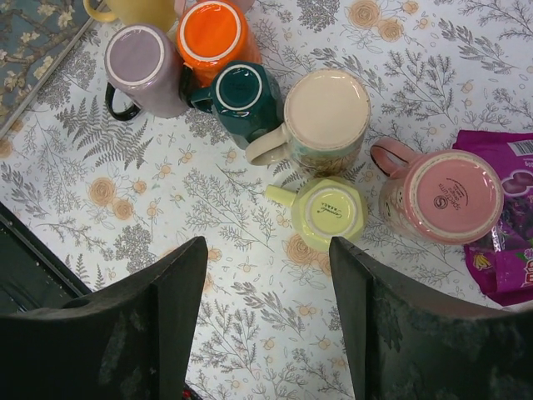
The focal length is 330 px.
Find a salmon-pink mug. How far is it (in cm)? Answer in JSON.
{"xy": [441, 196], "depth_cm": 28.9}
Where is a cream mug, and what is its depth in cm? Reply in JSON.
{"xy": [321, 133], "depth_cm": 28.1}
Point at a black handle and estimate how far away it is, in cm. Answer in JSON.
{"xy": [125, 116], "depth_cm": 43.7}
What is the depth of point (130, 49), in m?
0.370
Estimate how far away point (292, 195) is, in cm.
37.8
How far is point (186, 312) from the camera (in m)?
0.114
